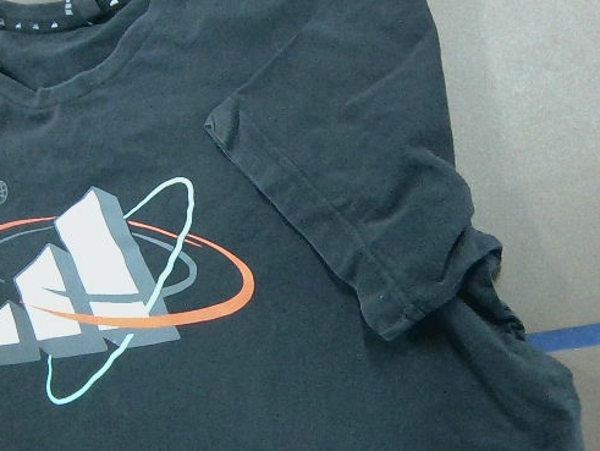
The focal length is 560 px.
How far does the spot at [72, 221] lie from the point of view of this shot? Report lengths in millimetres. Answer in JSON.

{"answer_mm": 389}

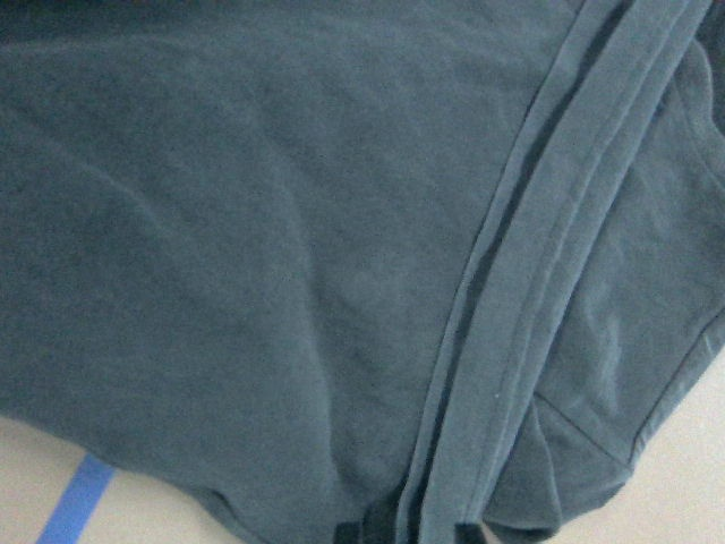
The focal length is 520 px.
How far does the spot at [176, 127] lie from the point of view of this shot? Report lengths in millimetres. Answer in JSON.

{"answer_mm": 152}

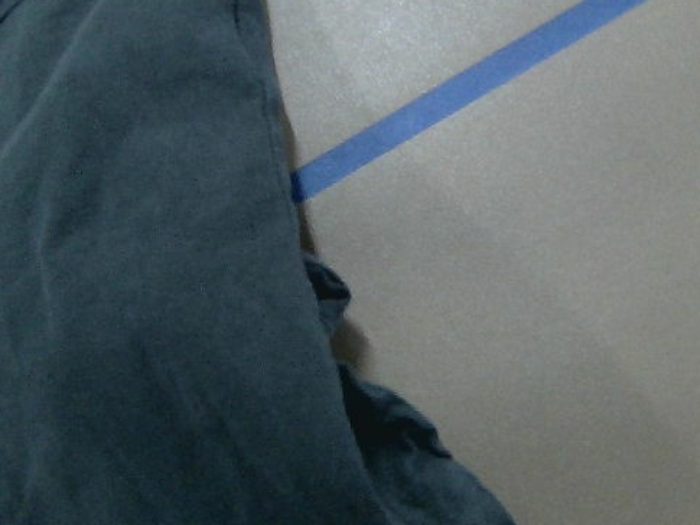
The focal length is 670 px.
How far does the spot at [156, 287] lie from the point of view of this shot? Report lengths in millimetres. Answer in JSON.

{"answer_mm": 178}

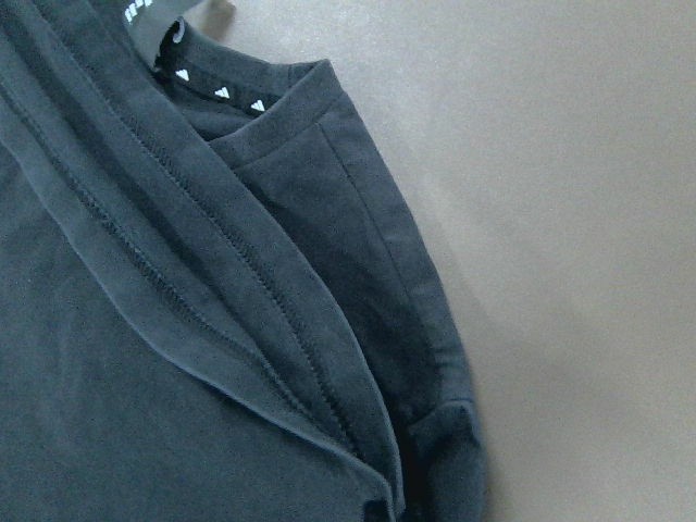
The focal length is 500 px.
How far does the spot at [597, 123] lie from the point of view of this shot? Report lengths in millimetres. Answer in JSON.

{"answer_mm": 197}

